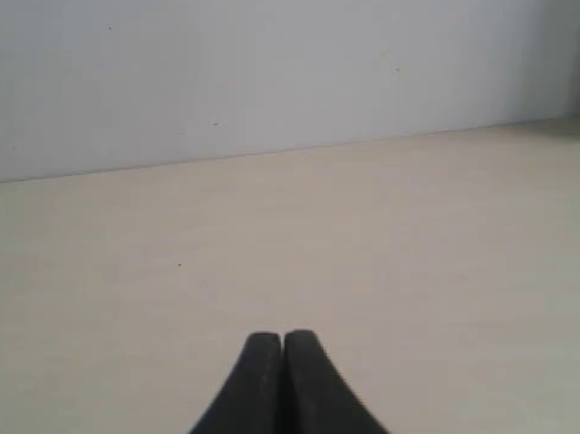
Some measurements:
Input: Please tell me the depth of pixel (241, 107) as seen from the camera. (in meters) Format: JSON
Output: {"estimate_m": 0.65}
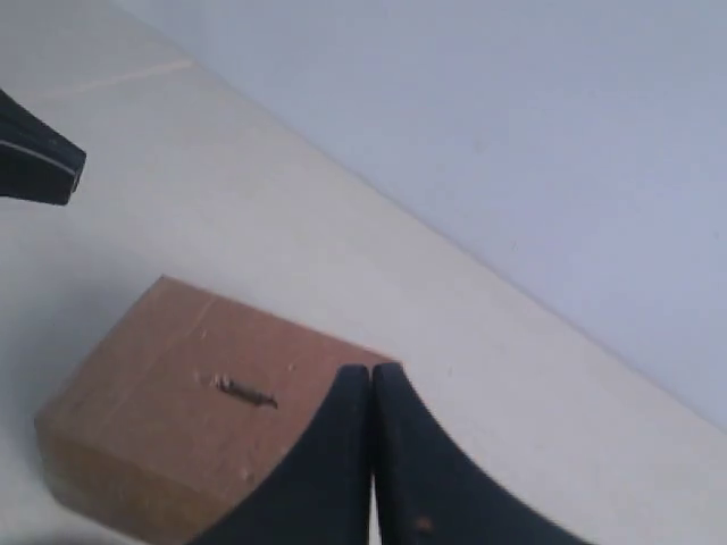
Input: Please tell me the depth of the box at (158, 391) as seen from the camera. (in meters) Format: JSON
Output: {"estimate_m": 0.35}
